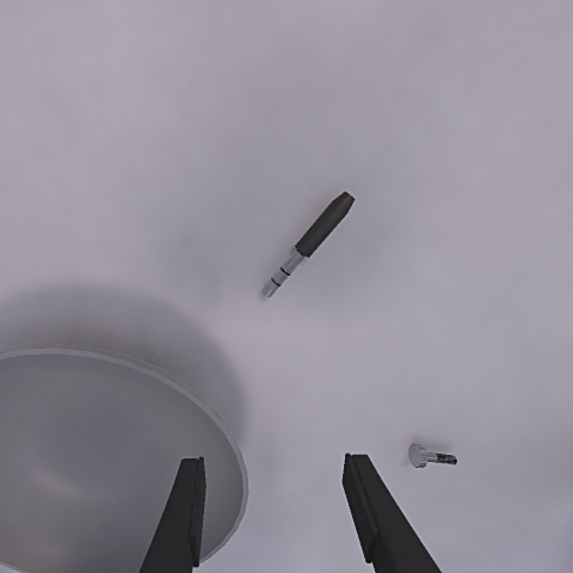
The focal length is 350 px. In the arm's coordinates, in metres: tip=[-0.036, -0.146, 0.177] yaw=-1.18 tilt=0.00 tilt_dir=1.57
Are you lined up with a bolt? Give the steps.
Bolt: pixel (421, 457)
Spot straight below the gripper: (261, 346)
Gap right in the image ≈ 0.102 m
Gap up in the image ≈ -0.079 m
Image right, in the arm's axes = (cos(yaw), sin(yaw)) = (cos(-1.18), sin(-1.18)) = (0.381, -0.925)
Image up, in the arm's axes = (-sin(yaw), cos(yaw)) = (0.925, 0.381)
Move = gap right · image right + gap up · image up = 0.102 · (0.381, -0.925) + (-0.079) · (0.925, 0.381) = (-0.034, -0.124) m
Goal = tip + move = (-0.036, -0.146) + (-0.034, -0.124) = (-0.070, -0.270) m
Length of the move = √((-0.034)² + (-0.124)²) = 0.129 m
Lined up (within 0.02 m)? 0.129 ≥ 0.02, so no
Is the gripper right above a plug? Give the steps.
Plug: pixel (312, 240)
Spot straight below the gripper: (261, 346)
Gap right in the image ≈ 0.025 m
Gap up in the image ≈ 0.066 m
Image right, in the arm's axes = (cos(yaw), sin(yaw)) = (cos(-1.18), sin(-1.18)) = (0.381, -0.925)
Image up, in the arm's axes = (-sin(yaw), cos(yaw)) = (0.925, 0.381)
Move = gap right · image right + gap up · image up = 0.025 · (0.381, -0.925) + 0.066 · (0.925, 0.381) = (0.071, 0.002) m
Goal = tip + move = (-0.036, -0.146) + (0.071, 0.002) = (0.035, -0.144) m
Length of the move = √(0.071² + 0.002²) = 0.071 m
Lined up (within 0.02 m)? 0.071 ≥ 0.02, so no
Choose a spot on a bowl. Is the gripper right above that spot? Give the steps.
Bowl: pixel (68, 457)
Spot straight below the gripper: (261, 346)
Gap right in the image ≈ -0.129 m
Gap up in the image ≈ -0.080 m
Image right, in the arm's axes = (cos(yaw), sin(yaw)) = (cos(-1.18), sin(-1.18)) = (0.381, -0.925)
Image up, in the arm's axes = (-sin(yaw), cos(yaw)) = (0.925, 0.381)
Move = gap right · image right + gap up · image up = -0.129 · (0.381, -0.925) + (-0.080) · (0.925, 0.381) = (-0.123, 0.089) m
Goal = tip + move = (-0.036, -0.146) + (-0.123, 0.089) = (-0.159, -0.057) m
Length of the move = √((-0.123)² + 0.089²) = 0.152 m
Lined up (within 0.02 m)? 0.152 ≥ 0.02, so no
